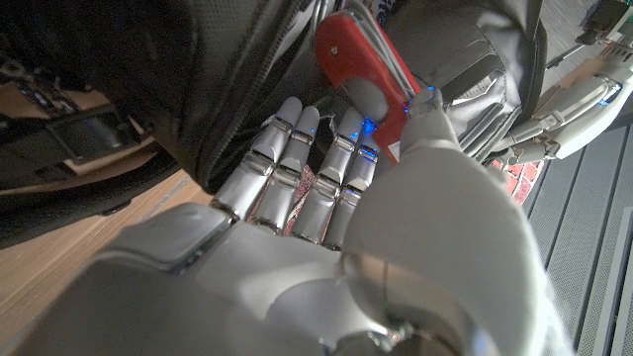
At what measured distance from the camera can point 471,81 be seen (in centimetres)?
20.3

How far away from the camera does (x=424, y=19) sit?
23.2 cm

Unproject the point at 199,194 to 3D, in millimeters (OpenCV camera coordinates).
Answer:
(-260, 17, 474)

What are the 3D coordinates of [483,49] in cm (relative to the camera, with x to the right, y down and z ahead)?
(15.6, -12.0, 21.0)

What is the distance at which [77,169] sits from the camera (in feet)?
0.64

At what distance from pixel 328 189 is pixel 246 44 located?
72mm

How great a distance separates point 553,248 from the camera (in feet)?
4.78

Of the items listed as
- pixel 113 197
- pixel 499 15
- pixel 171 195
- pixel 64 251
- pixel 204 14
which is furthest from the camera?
pixel 171 195

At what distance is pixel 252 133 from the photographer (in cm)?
17.8

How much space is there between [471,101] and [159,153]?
1.088 feet

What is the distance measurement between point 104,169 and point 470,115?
0.35 metres

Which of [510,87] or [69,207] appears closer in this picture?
[69,207]

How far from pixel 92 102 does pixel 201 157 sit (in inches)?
3.23

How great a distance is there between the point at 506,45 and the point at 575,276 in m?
1.95

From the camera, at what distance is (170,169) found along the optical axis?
23.8 centimetres

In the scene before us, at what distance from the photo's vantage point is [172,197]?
38.3 cm

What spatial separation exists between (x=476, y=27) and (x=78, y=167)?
0.39 m

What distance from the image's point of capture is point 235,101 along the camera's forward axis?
93mm

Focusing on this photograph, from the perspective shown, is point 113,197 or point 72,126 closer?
point 72,126

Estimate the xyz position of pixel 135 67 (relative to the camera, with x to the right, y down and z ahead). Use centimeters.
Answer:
(-7.6, -4.5, 9.1)

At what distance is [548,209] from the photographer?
1580 millimetres

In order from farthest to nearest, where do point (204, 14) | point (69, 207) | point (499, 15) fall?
point (499, 15)
point (69, 207)
point (204, 14)
